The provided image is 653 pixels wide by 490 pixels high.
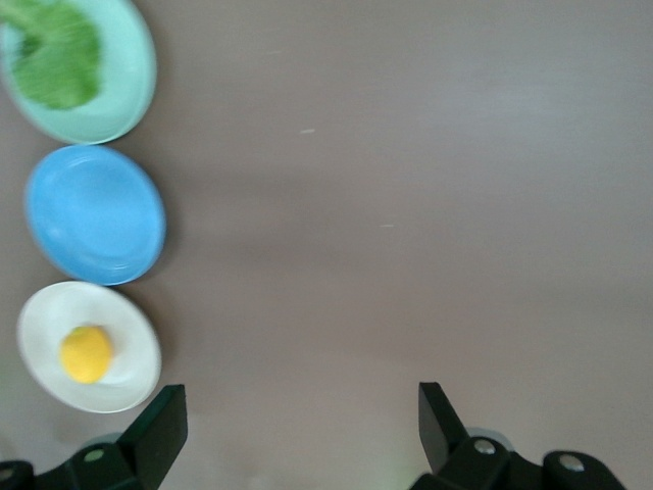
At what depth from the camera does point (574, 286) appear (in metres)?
0.51

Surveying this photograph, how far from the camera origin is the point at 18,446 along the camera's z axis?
71.1 cm

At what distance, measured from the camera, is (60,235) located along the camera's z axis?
0.57 m

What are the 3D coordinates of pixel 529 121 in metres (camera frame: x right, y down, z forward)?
(0.238, -0.148, 0.467)

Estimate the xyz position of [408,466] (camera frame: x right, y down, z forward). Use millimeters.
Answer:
(125, 345, 617)

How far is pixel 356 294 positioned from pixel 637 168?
374 millimetres

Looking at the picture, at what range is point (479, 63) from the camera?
45.7 centimetres

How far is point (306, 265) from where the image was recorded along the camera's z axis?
21.73 inches

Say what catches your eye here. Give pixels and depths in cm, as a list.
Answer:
- lemon (87, 353): 56.5 cm
- lettuce (56, 46): 47.9 cm

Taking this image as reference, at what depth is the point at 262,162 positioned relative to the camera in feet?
1.71

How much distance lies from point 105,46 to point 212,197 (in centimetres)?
22.9

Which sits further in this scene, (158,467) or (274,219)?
(274,219)

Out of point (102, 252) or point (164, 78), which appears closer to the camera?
point (164, 78)

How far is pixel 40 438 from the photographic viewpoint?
0.70 meters

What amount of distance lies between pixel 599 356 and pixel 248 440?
53.9 cm

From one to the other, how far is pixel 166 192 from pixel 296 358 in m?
0.30

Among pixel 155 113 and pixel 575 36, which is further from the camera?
pixel 155 113

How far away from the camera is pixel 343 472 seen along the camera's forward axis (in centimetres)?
63.7
